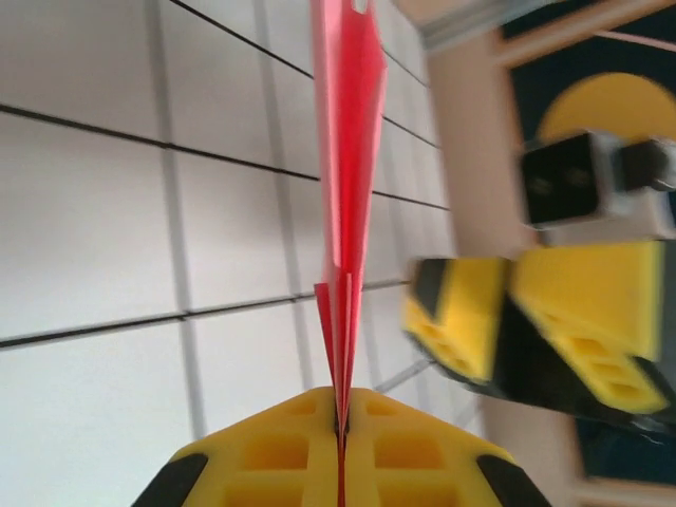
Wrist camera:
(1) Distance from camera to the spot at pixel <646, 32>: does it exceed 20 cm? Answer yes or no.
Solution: yes
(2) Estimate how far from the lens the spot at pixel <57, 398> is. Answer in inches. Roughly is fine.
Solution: 7 in
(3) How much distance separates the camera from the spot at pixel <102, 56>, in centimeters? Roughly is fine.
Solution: 22 cm
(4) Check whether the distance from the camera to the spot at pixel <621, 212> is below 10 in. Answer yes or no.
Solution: yes
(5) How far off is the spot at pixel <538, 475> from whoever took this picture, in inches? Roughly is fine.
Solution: 26 in
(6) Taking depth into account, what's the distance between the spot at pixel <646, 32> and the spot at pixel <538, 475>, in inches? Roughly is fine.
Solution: 27 in
